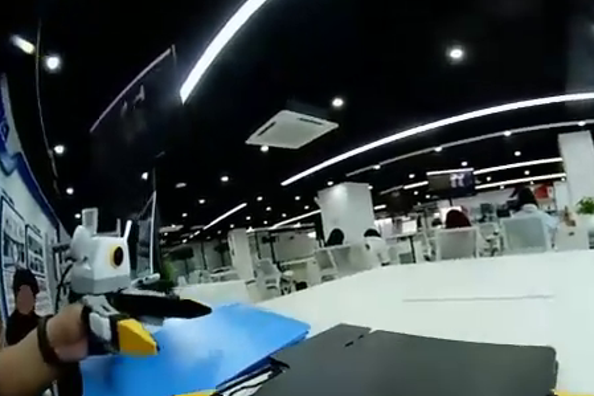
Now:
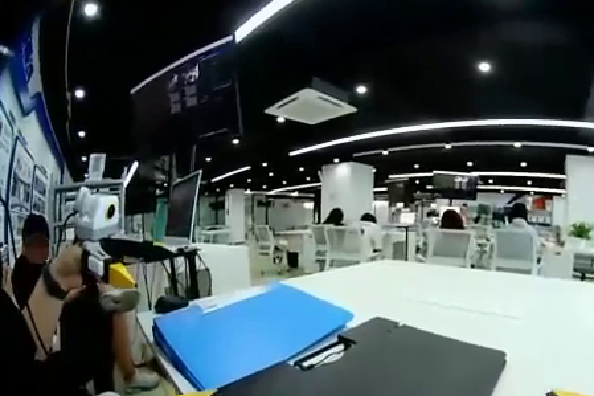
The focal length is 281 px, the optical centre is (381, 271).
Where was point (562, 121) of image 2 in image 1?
[547, 98]
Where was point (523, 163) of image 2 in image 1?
[516, 153]
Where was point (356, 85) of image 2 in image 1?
[332, 99]
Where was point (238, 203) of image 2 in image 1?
[242, 242]
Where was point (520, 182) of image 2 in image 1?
[518, 173]
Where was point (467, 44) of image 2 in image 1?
[434, 35]
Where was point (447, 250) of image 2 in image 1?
[455, 252]
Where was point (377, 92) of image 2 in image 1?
[354, 102]
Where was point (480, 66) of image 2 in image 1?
[452, 54]
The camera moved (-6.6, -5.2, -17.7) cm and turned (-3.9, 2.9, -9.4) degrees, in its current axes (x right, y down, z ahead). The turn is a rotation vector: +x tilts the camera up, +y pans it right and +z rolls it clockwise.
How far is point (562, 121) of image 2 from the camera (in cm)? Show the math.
Match in image 1: (547, 98)
Lens distortion: too large to triangulate
Depth by eye ≈ 316.6 cm
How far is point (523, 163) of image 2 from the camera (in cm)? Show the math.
Match in image 1: (516, 153)
Lens distortion: too large to triangulate
Depth by eye ≈ 548.7 cm
